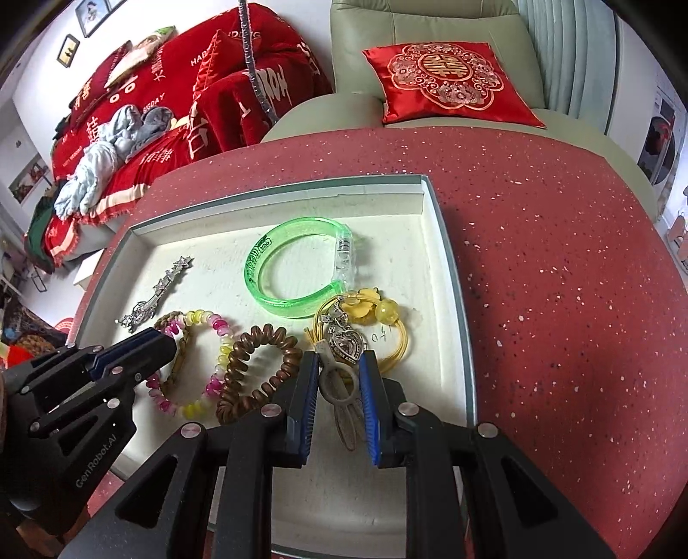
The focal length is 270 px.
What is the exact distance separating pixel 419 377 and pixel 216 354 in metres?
0.121

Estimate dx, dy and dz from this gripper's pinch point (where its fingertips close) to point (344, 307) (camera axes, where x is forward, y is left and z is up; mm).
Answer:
(14, -3, 29)

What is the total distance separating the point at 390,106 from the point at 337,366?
641 mm

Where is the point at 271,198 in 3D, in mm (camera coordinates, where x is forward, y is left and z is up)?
(187, 50, 72)

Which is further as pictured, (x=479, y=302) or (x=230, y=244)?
(x=230, y=244)

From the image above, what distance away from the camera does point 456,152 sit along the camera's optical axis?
0.231 m

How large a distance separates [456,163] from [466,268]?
0.133m

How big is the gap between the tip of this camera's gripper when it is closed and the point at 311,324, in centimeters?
3.3

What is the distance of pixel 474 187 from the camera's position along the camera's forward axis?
198mm

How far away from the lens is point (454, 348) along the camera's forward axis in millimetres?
111

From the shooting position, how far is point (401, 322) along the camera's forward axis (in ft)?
0.455

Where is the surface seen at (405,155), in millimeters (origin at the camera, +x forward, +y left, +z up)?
(237, -70, 140)

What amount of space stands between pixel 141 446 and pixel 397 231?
0.793 feet

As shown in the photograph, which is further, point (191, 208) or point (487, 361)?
point (191, 208)

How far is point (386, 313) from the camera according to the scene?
0.447ft

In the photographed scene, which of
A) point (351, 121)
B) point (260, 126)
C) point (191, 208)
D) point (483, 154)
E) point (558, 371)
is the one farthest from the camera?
point (260, 126)

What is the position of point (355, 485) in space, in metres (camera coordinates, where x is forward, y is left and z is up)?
(0.103, -0.009, -0.092)

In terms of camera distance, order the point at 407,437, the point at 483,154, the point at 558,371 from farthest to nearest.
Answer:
the point at 483,154 > the point at 558,371 > the point at 407,437

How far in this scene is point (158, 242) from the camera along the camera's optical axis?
0.231 m

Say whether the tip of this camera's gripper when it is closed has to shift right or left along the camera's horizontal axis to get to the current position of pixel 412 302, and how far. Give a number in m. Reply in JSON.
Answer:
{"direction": "right", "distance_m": 0.043}

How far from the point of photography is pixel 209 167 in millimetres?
318

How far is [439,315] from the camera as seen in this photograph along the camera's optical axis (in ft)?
0.457

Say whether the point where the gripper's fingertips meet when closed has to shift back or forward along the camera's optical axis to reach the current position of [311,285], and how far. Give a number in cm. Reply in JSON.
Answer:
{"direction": "forward", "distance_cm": 3.8}

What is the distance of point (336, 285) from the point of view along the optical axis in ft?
0.484

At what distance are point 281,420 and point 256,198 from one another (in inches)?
6.52

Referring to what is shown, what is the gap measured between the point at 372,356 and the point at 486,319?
0.257 ft
